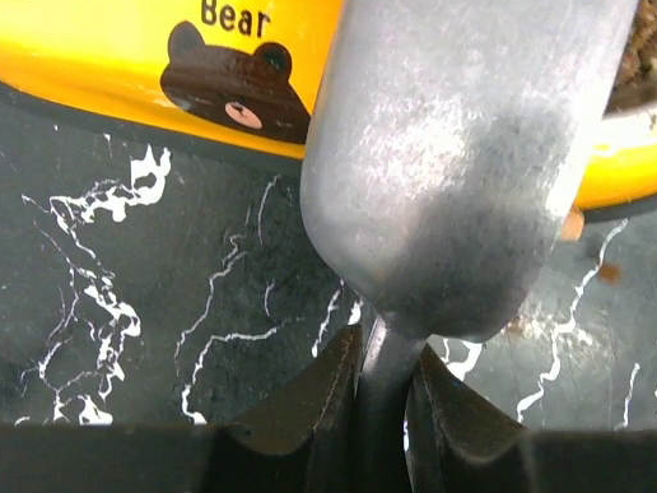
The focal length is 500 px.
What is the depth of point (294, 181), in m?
0.20
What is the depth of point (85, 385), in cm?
25.4
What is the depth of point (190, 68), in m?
0.14
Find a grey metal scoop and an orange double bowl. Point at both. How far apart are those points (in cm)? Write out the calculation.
Grey metal scoop: at (467, 83), depth ≈ 8.5 cm
Orange double bowl: at (213, 55), depth ≈ 14.1 cm
Gap in the image plane ≈ 7.1 cm
Depth gap = 14.1 - 8.5 = 5.6 cm
Total distance = √(gap in the image plane² + depth gap²) = √(7.1² + 5.6²) = 9.0 cm
